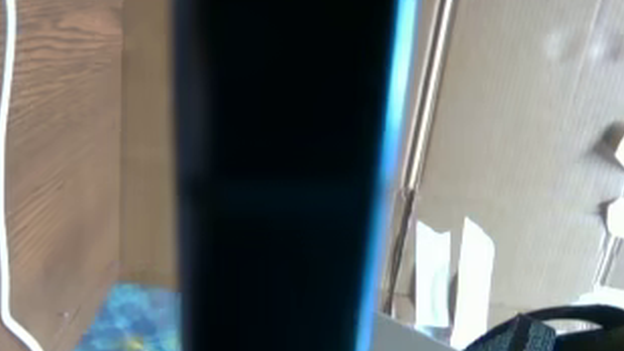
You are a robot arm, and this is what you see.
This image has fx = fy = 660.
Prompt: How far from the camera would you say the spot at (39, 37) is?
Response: The depth is 624 millimeters.

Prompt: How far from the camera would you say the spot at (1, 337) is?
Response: The depth is 586 millimeters.

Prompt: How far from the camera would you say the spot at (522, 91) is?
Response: The depth is 970 millimeters.

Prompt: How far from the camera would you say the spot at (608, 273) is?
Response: The depth is 1051 millimeters.

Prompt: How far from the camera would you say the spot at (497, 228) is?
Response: The depth is 1027 millimeters.

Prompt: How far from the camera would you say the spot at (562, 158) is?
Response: The depth is 998 millimeters.

